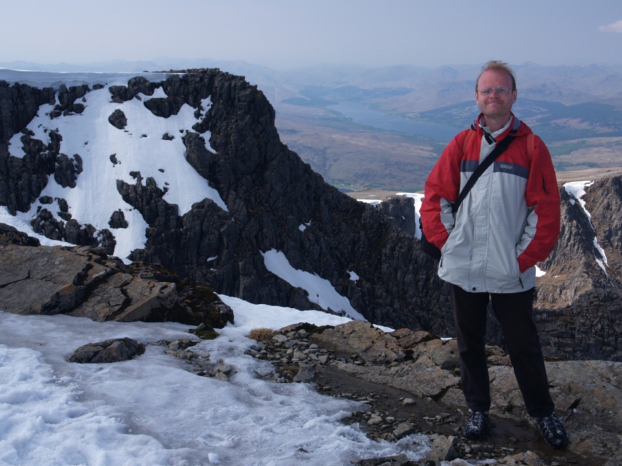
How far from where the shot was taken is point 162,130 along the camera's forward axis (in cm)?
5698

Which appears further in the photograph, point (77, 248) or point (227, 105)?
point (227, 105)

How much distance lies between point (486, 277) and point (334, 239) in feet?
197

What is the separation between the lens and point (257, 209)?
58811mm

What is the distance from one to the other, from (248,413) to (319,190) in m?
61.3

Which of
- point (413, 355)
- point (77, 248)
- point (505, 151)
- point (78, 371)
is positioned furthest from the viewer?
point (77, 248)

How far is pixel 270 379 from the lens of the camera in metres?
8.56

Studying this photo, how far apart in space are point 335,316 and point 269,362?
673 centimetres

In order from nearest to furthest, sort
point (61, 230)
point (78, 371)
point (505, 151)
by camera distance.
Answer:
point (505, 151) → point (78, 371) → point (61, 230)

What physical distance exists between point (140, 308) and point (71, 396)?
496 cm

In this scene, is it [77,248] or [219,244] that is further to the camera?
[219,244]

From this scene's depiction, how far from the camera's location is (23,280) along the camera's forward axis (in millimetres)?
11705

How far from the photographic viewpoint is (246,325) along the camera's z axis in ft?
44.0

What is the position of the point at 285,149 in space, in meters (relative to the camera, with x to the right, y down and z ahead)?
(-3.74, -12.20, 63.96)

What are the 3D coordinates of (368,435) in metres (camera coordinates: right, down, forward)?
(0.85, 3.00, 6.44)

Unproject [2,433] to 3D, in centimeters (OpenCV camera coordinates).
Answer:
(-382, 250, 544)

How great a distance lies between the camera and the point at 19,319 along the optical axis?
10.1m

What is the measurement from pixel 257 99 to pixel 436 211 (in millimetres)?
58689

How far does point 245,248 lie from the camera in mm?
55343

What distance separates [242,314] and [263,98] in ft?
170

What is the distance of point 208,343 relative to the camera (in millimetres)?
10147

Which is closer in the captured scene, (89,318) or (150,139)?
(89,318)

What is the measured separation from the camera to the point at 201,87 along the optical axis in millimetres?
60680
